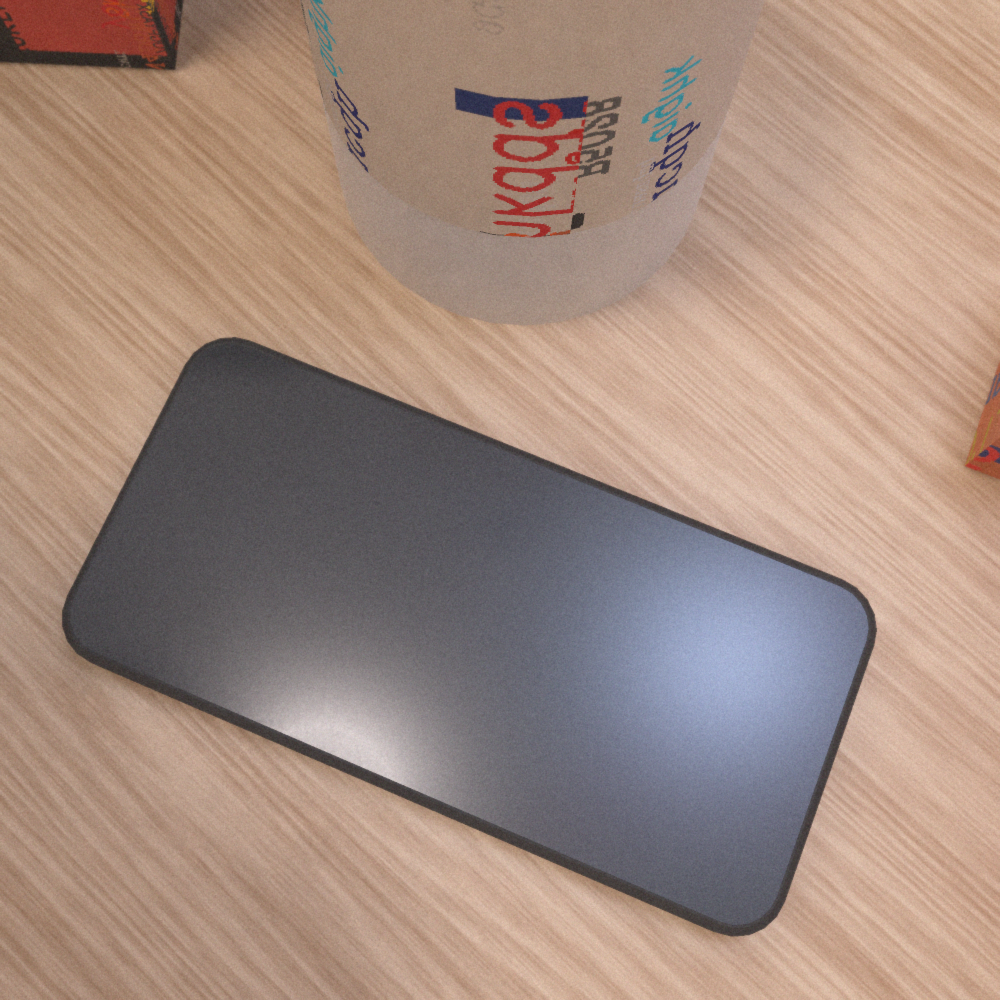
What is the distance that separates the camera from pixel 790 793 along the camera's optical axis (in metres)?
0.238

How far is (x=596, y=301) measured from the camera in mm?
264

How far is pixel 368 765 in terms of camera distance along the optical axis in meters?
0.238

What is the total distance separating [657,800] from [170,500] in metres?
0.105

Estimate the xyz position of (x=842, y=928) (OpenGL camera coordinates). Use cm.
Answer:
(6.1, -7.7, -24.0)

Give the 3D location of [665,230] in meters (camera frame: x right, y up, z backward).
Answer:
(0.031, 0.051, -0.252)

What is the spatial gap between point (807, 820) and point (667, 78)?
12.9cm

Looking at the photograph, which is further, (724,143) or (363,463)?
(724,143)

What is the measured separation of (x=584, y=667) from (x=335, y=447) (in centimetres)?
6.2

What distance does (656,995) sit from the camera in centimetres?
23.7

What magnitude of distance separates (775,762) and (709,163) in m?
0.112

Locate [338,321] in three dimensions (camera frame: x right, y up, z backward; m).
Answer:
(-0.032, 0.036, -0.268)

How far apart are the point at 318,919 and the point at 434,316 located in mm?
118

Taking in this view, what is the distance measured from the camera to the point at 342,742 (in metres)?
0.239

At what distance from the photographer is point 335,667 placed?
0.796ft

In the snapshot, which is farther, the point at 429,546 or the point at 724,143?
the point at 724,143

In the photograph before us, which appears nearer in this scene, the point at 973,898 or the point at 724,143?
the point at 973,898

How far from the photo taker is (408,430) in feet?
0.834

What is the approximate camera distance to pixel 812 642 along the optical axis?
0.245 meters

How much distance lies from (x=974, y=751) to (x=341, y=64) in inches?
6.51

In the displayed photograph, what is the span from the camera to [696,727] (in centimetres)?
24.0
